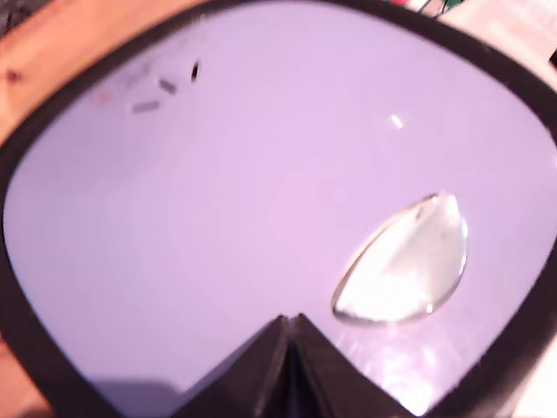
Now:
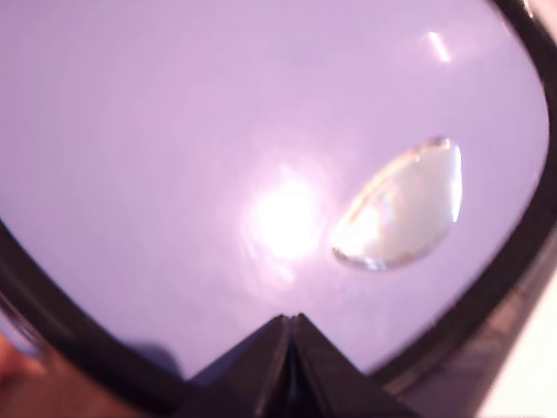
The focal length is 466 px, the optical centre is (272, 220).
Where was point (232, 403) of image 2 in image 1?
on the gripper
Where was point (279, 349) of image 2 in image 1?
on the gripper
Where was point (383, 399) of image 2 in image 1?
on the gripper
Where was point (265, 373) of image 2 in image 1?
on the gripper
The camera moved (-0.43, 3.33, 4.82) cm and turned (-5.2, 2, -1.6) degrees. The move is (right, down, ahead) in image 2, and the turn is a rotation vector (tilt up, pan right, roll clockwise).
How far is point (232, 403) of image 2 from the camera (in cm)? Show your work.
Match in image 1: it moves with the camera, so can't triangulate
Depth ~ 8.5 cm
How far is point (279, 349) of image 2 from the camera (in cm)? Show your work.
Match in image 1: it moves with the camera, so can't triangulate
Depth ~ 10.7 cm
